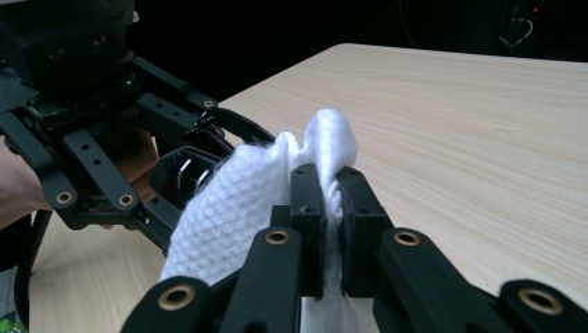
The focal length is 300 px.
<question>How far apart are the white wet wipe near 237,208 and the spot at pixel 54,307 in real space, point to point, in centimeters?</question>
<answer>25.5 cm</answer>
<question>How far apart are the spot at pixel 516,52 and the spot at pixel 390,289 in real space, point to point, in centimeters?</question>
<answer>175.9 cm</answer>
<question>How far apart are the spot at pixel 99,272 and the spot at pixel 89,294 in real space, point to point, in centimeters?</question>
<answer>2.1 cm</answer>
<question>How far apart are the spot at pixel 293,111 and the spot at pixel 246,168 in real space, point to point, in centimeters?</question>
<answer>34.8 cm</answer>
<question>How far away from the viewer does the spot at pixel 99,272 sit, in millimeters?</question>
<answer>263 mm</answer>
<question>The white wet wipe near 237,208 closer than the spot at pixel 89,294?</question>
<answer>Yes</answer>
